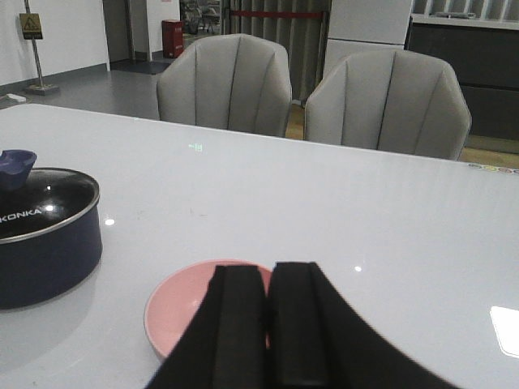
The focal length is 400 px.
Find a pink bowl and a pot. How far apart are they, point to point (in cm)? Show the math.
Pink bowl: pixel (173, 301), depth ≈ 37.3 cm
Pot: pixel (51, 247), depth ≈ 39.5 cm
Difference across the image ≈ 13.3 cm
Depth difference = 39.5 - 37.3 = 2.2 cm
Straight-line distance = √(difference across the image² + depth difference²) = √(13.3² + 2.2²) = 13.5 cm
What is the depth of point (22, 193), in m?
0.414
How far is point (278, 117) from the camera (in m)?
1.341
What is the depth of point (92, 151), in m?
0.813
